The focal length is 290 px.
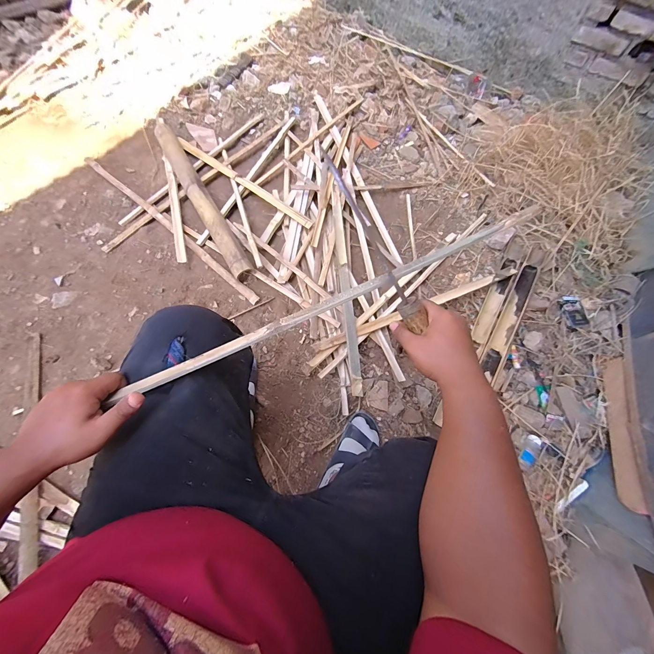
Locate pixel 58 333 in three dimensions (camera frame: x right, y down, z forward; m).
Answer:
(-0.776, 0.020, 0.844)

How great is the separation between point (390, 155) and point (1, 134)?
63.29 inches

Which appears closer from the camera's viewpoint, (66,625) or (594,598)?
(66,625)

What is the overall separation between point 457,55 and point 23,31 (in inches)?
86.86

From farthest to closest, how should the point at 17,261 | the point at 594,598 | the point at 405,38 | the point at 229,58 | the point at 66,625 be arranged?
the point at 405,38
the point at 229,58
the point at 17,261
the point at 594,598
the point at 66,625

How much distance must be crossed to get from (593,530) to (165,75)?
7.632ft

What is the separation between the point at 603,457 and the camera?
0.766m

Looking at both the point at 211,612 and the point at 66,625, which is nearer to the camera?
the point at 66,625

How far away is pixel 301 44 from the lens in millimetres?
1508

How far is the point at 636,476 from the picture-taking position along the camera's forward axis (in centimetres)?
68.4

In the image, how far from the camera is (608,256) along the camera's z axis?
43.02 inches

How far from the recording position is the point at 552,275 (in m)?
1.024

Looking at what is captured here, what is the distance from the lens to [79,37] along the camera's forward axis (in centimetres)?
148.8

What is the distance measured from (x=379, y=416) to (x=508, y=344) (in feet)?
1.514

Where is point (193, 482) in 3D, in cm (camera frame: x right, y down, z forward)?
(-17.5, 20.3, 38.1)

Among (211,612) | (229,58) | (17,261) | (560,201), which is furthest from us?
(229,58)

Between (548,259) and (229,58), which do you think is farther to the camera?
(229,58)

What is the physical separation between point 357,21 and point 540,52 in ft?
3.126

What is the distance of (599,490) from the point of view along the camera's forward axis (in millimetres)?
731

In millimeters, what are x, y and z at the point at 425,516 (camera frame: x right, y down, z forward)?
(106, 206, 316)

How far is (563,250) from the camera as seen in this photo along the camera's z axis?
109.6cm

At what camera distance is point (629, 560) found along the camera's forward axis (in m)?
0.635

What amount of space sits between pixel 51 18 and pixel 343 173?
6.098 ft
